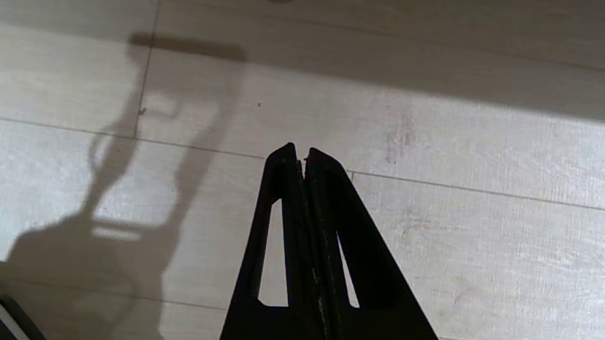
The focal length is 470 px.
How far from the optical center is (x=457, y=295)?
0.628 m

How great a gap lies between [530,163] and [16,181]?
676 millimetres

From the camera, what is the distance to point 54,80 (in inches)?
23.18

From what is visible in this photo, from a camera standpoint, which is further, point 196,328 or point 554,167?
point 554,167

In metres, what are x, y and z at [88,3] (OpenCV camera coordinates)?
(-0.285, -0.223, 0.609)

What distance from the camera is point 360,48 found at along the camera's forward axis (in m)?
0.655

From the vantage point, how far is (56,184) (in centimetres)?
57.2

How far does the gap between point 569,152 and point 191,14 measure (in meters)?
0.550

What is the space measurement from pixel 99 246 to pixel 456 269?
0.460 meters

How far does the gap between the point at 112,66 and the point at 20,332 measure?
0.362 meters

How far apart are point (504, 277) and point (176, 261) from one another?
428mm

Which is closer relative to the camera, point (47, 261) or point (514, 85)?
point (47, 261)

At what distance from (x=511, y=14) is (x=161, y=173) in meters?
0.535

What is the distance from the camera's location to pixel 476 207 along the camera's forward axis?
0.647m

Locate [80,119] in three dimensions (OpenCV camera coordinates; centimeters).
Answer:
(-28.8, -6.6, 58.7)

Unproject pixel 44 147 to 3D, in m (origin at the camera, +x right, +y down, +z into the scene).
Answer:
(-0.329, -0.029, 0.576)

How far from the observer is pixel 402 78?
658 millimetres

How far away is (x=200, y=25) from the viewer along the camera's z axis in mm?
627

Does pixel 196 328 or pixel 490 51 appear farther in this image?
pixel 490 51

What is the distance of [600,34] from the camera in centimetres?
70.8

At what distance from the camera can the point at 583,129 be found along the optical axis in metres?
0.685
